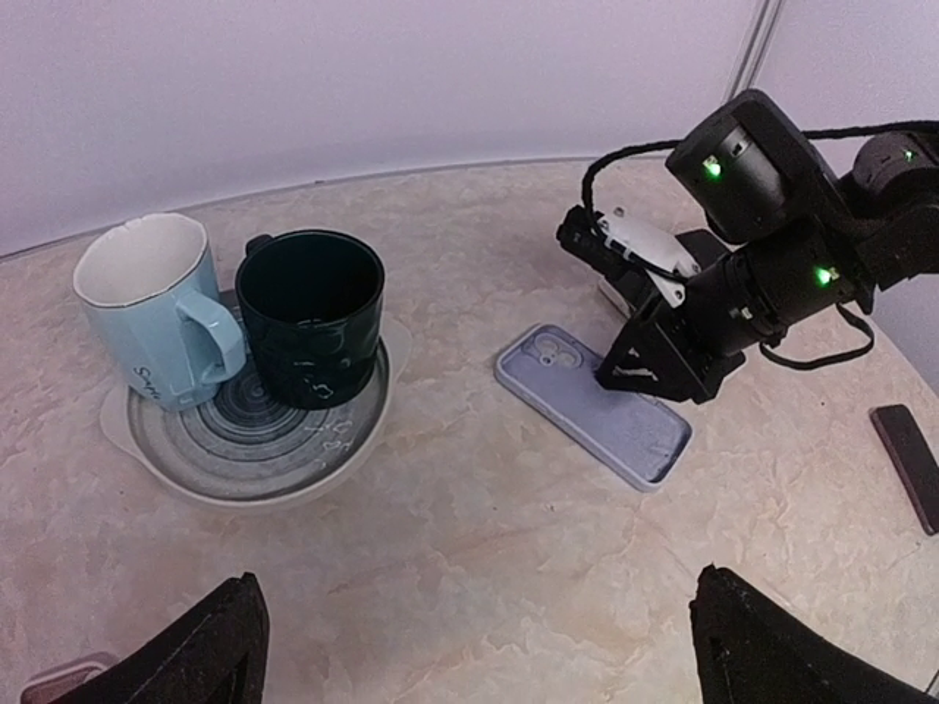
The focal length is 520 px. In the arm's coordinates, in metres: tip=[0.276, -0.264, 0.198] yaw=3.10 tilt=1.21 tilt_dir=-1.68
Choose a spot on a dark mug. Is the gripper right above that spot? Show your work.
Dark mug: at (308, 285)
Going straight down, the gripper lands at: (413, 693)
Gap right in the picture ≈ -0.088 m
Gap up in the picture ≈ 0.238 m
Picture right, in the arm's axes = (cos(yaw), sin(yaw)) = (cos(3.10), sin(3.10)) = (-0.999, 0.042)
Picture up, in the arm's axes = (-sin(yaw), cos(yaw)) = (-0.042, -0.999)
Move = gap right × picture right + gap up × picture up = -0.088 × (-0.999, 0.042) + 0.238 × (-0.042, -0.999) = (0.078, -0.241) m
Goal = tip + move = (0.276, -0.264) + (0.078, -0.241) = (0.354, -0.505) m
Distance to move = √(0.078² + (-0.241)²) = 0.253 m
Lined up (within 0.02 m)? 0.253 ≥ 0.02, so no
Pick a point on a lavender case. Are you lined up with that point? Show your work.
Lavender case: at (631, 431)
Going straight down, the gripper lands at: (413, 693)
Gap right in the picture ≈ 0.150 m
Gap up in the picture ≈ 0.176 m
Picture right, in the arm's axes = (cos(yaw), sin(yaw)) = (cos(3.10), sin(3.10)) = (-0.999, 0.042)
Picture up, in the arm's axes = (-sin(yaw), cos(yaw)) = (-0.042, -0.999)
Move = gap right × picture right + gap up × picture up = 0.150 × (-0.999, 0.042) + 0.176 × (-0.042, -0.999) = (-0.157, -0.170) m
Goal = tip + move = (0.276, -0.264) + (-0.157, -0.170) = (0.119, -0.434) m
Distance to move = √((-0.157)² + (-0.170)²) = 0.231 m
Lined up (within 0.02 m)? 0.231 ≥ 0.02, so no
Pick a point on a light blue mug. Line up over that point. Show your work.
Light blue mug: at (128, 282)
Going straight down, the gripper lands at: (413, 693)
Gap right in the picture ≈ -0.194 m
Gap up in the picture ≈ 0.188 m
Picture right, in the arm's axes = (cos(yaw), sin(yaw)) = (cos(3.10), sin(3.10)) = (-0.999, 0.042)
Picture up, in the arm's axes = (-sin(yaw), cos(yaw)) = (-0.042, -0.999)
Move = gap right × picture right + gap up × picture up = -0.194 × (-0.999, 0.042) + 0.188 × (-0.042, -0.999) = (0.186, -0.196) m
Goal = tip + move = (0.276, -0.264) + (0.186, -0.196) = (0.462, -0.460) m
Distance to move = √(0.186² + (-0.196)²) = 0.270 m
Lined up to begin with (within 0.02 m)? 0.270 ≥ 0.02, so no
